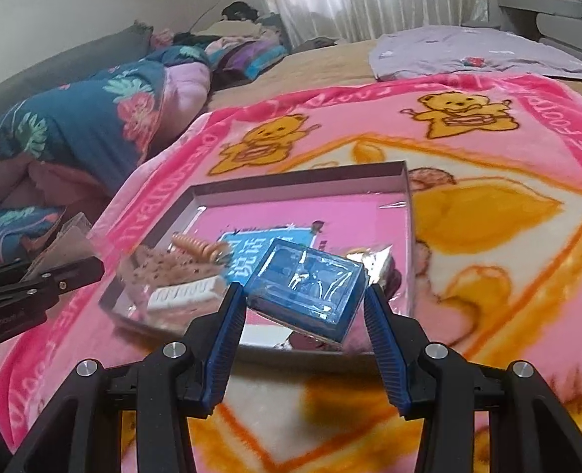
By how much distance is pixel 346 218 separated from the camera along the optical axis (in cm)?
32.8

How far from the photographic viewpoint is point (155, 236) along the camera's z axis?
1.215ft

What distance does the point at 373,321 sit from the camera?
10.1cm

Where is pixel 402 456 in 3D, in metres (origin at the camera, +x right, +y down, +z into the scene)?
(0.064, 0.135, 0.141)

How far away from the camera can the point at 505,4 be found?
60.30 inches

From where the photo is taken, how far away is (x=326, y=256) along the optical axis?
0.118 m

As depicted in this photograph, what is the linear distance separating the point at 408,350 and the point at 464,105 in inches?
21.65

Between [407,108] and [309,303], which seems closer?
[309,303]

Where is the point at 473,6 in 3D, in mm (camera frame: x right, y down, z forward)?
(1570, -1969, 1719)

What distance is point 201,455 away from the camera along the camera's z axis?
17.0 centimetres

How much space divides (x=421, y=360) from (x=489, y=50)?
1.097 meters

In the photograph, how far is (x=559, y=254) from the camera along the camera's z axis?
19.5 cm

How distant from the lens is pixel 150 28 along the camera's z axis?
164.5 cm

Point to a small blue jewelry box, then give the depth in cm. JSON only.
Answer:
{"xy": [305, 282], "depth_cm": 11.4}

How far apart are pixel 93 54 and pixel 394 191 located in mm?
1935

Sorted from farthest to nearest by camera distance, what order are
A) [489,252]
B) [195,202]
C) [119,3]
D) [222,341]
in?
[119,3] > [195,202] > [489,252] > [222,341]

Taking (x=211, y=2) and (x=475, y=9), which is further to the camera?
(x=211, y=2)

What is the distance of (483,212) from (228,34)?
7.561ft
